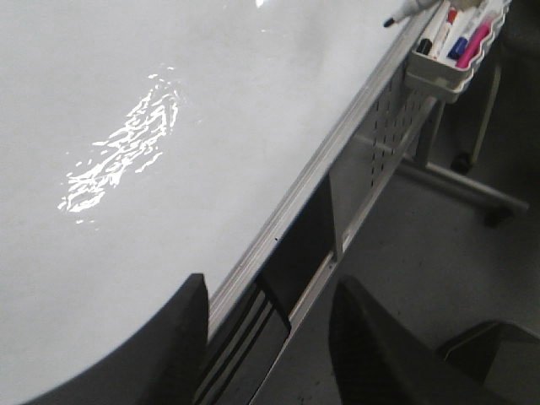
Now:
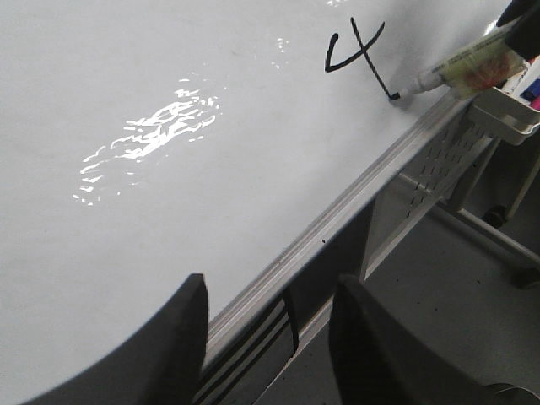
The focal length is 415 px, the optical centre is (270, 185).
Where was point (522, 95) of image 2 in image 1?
[448, 56]
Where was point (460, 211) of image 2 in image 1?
[426, 165]
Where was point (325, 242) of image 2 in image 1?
[277, 240]
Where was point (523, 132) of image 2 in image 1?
[455, 90]
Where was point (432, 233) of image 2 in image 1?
[405, 191]
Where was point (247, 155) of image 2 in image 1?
[190, 178]
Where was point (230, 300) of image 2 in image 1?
hidden
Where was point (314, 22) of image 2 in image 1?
[227, 46]
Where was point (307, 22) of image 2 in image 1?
[221, 47]
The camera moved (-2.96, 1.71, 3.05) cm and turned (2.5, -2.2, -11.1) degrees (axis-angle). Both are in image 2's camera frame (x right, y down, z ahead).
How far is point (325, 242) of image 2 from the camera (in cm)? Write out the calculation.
Match in image 1: (277, 240)
Lens distortion: small
With the camera's turn undone = (277, 240) rotated by (-2.5, 2.2, 11.1) degrees = (280, 260)
Shift in x = 280 - 325 = -45 px
Pixels from centre = 280 - 270 = 10 px
Depth = (focal length × move right - pixels from centre × move ahead) / shift = (415 × (-2.96) - 10 × 3.05) / (-45) = (-1228.4 - 30.5) / (-45) = -1258.9 / (-45) = 28.0 cm
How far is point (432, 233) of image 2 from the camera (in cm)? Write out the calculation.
Match in image 1: (405, 191)
Lens distortion: small
With the camera's turn undone = (405, 191) rotated by (-2.5, 2.2, 11.1) degrees = (418, 237)
Shift in x = 418 - 432 = -14 px
Pixels from centre = 418 - 270 = 148 px
Depth = (focal length × move right - pixels from centre × move ahead) / shift = (415 × (-2.96) - 148 × 3.05) / (-14) = (-1228.4 - 451.4) / (-14) = -1679.8 / (-14) = 120.0 cm
